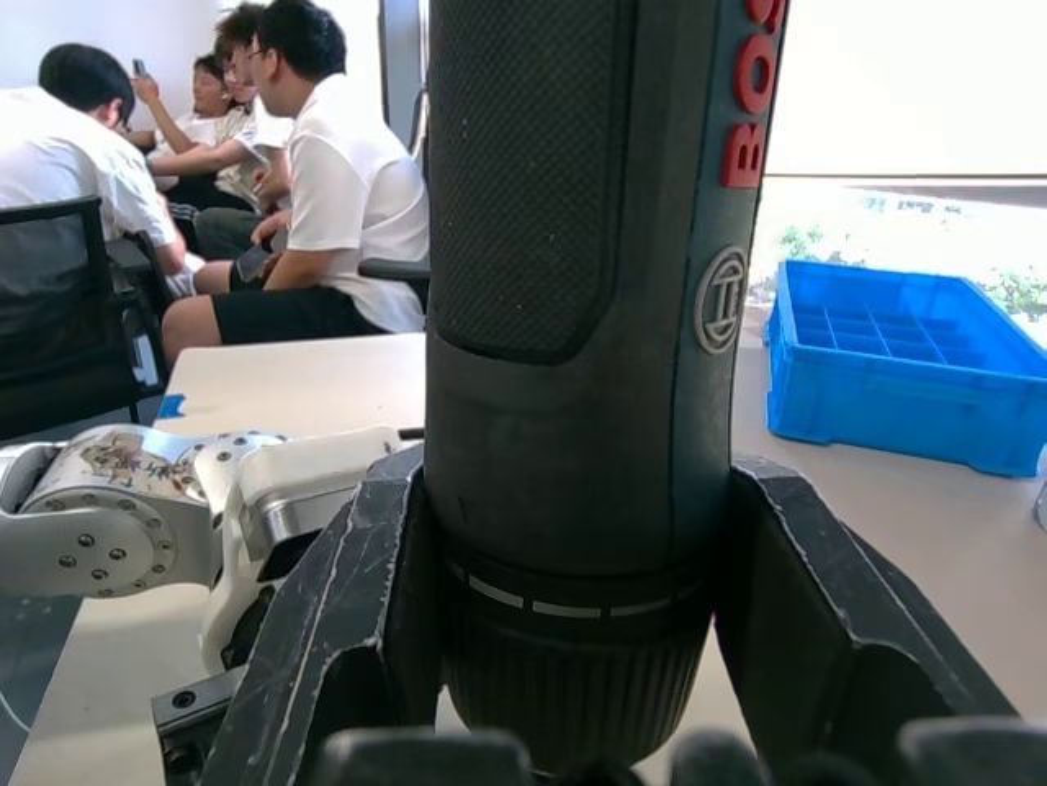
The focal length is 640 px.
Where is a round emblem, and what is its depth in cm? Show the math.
Location: (722, 293)
Endpoints: (713, 352), (726, 250)
Size in the image = √((726 - 713)² + (352 - 250)²) = 103 px
True size ≈ 1.0 cm
Distance from the camera = focal length × true size / size in the image = 640 × 1.0 / 103 = 6.2 cm
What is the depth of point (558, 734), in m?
0.079
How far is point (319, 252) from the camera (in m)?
1.339
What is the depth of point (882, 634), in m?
0.057
